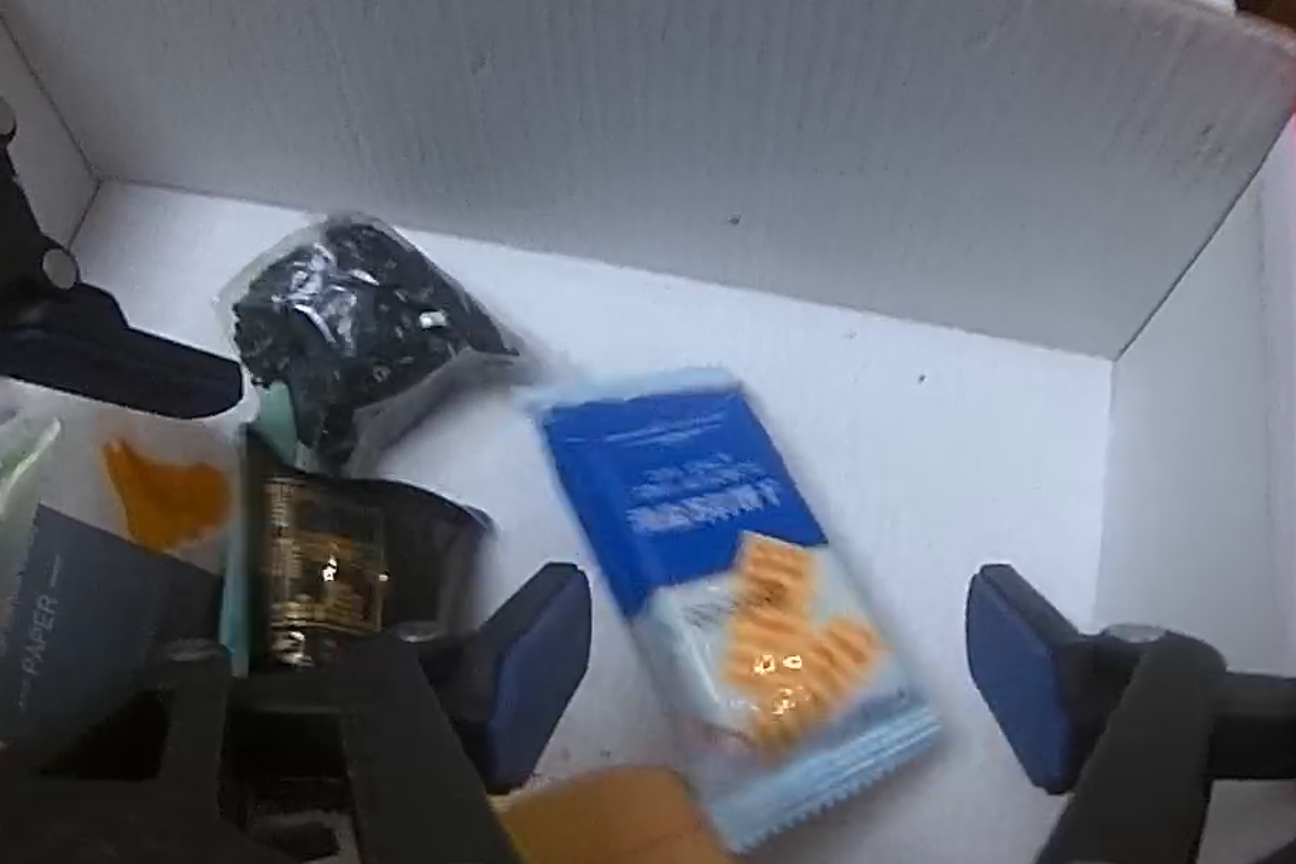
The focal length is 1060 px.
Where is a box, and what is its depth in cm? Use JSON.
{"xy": [928, 188], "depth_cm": 20.1}
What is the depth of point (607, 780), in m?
0.158
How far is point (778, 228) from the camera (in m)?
0.221
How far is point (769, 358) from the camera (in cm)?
23.7
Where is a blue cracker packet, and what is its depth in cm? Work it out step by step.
Position in the image: (778, 675)
Edges: (633, 628), (819, 526)
Span in the image = √((819 − 633)² + (628 − 526)²) = 212 px
True span ≈ 4.1 cm
Distance from the camera = focal length × true span ÷ span in the image = 1060 × 4.1 ÷ 212 = 20.5 cm
